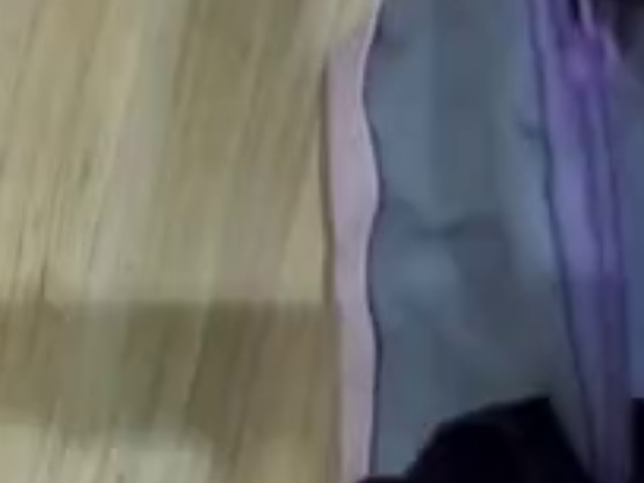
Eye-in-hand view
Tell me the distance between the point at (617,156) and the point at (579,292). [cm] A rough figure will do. 2cm
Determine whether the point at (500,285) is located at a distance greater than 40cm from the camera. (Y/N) N
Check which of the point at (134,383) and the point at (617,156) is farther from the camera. The point at (134,383)
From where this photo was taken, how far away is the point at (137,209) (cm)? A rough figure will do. 28cm
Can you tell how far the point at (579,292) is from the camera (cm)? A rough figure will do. 18cm
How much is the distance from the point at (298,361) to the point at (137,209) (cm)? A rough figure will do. 5cm
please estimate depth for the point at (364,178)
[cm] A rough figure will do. 26cm
